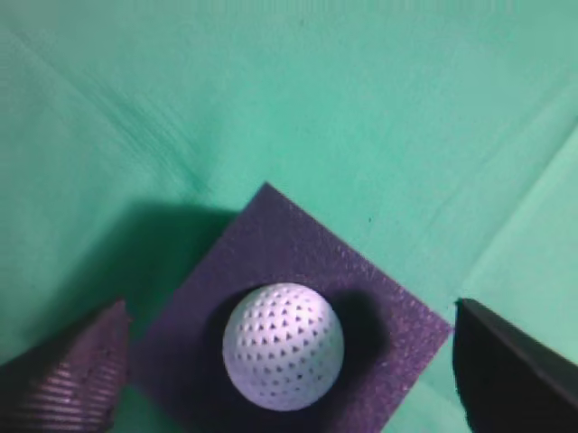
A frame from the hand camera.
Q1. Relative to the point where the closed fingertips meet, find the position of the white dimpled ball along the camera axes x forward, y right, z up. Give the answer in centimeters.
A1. (1.8, -0.2, -2.1)

